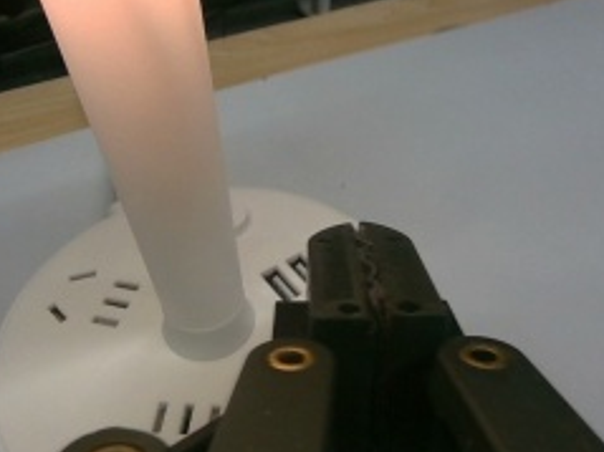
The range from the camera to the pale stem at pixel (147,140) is 9.5 cm.
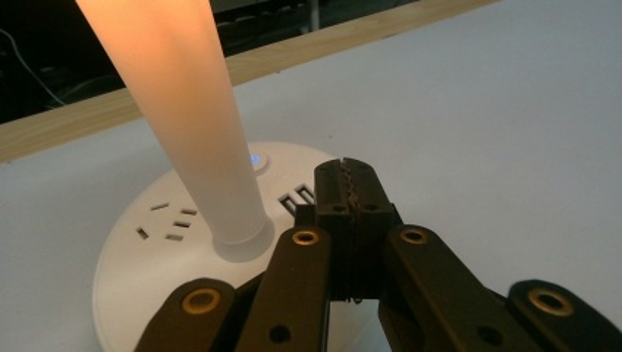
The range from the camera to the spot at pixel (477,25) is 31.1 cm.
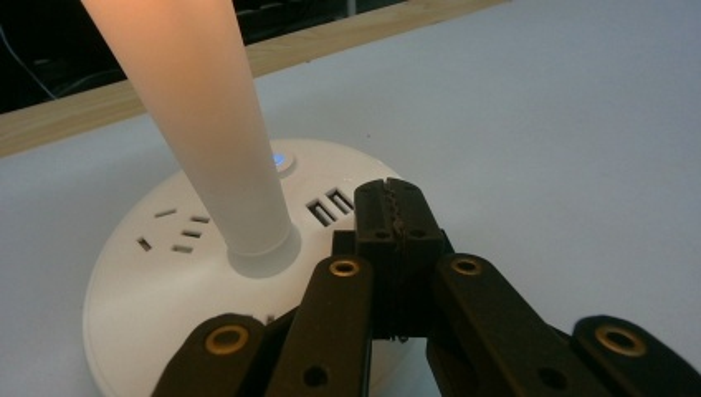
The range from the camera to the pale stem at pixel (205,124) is 7.3 cm.
